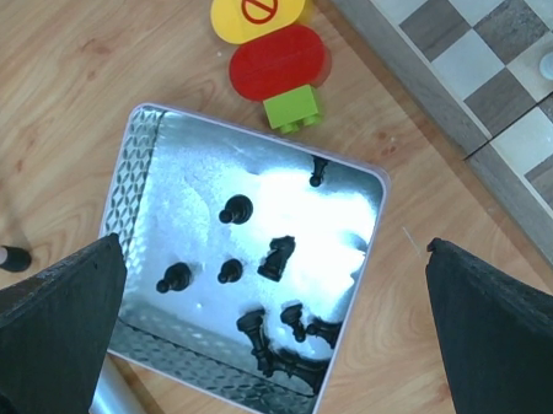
the embossed metal tray at pixel 196,160 width across: 180 millimeters
d(the embossed metal tray at pixel 196,160, the board at pixel 456,19): 196 millimeters
